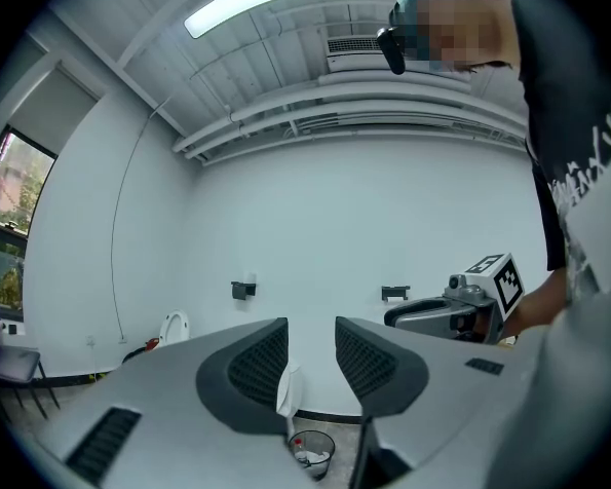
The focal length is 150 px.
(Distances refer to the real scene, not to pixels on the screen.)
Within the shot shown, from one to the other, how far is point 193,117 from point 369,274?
8.421ft

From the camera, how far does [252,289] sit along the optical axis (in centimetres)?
122.1

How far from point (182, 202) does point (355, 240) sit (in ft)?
6.81

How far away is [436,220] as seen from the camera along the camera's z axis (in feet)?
3.15

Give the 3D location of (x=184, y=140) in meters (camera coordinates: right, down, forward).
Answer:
(-1.406, -1.188, 1.324)

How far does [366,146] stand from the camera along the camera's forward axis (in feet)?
4.17

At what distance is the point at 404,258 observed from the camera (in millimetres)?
978

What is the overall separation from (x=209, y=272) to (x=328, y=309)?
1.17m

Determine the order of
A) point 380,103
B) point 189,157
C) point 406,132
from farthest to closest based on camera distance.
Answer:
point 189,157 → point 406,132 → point 380,103

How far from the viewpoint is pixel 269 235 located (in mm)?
1303

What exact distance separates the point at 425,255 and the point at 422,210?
1.169ft

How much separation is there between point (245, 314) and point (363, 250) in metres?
1.06

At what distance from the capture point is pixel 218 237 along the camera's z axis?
146.5 centimetres

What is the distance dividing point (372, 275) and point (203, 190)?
211.5 cm

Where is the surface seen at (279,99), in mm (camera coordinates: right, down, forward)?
(-227, -1225, 1011)

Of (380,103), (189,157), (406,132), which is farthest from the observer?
(189,157)

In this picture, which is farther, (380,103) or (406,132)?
(406,132)

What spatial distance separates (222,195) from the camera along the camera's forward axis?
160.4cm

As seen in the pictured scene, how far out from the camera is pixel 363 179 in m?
1.20

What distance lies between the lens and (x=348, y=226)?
1141mm

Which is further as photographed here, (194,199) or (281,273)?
(194,199)

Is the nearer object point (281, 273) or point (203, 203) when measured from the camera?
point (281, 273)

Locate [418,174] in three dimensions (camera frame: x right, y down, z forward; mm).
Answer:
(964, -601, 1077)
